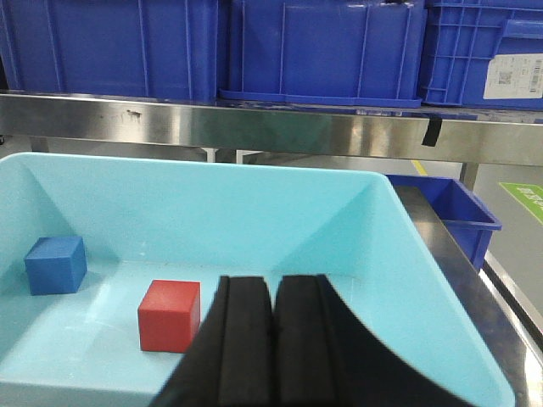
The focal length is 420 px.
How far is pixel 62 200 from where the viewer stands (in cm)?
37.0

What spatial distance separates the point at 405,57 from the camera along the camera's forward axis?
2.382ft

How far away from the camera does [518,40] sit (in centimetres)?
73.9

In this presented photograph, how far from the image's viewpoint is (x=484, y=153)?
0.582 meters

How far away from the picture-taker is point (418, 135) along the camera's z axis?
0.576 metres

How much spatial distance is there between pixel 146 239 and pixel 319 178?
0.164 m

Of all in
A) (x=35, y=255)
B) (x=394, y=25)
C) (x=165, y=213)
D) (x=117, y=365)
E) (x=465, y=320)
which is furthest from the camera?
(x=394, y=25)

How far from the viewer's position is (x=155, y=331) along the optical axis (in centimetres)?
27.8

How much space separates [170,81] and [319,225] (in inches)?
15.26

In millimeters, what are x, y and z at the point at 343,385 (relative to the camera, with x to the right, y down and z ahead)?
(12, 33, 71)

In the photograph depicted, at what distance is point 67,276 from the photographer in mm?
334

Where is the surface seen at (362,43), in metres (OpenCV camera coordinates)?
(0.153, -0.248, 0.718)

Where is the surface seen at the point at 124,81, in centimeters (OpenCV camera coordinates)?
(-22.7, -16.4, 64.5)

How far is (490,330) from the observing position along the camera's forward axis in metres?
0.335

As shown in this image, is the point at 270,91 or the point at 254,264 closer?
the point at 254,264

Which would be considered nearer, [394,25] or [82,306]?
[82,306]

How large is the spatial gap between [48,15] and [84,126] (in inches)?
6.91

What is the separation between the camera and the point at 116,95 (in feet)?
2.142

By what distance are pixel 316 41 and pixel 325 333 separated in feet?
2.283

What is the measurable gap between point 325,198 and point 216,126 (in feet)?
0.874

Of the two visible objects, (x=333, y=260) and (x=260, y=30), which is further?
(x=260, y=30)

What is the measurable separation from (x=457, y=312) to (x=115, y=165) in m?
0.284

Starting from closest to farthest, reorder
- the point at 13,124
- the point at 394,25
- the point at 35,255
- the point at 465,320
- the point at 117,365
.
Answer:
the point at 465,320, the point at 117,365, the point at 35,255, the point at 13,124, the point at 394,25
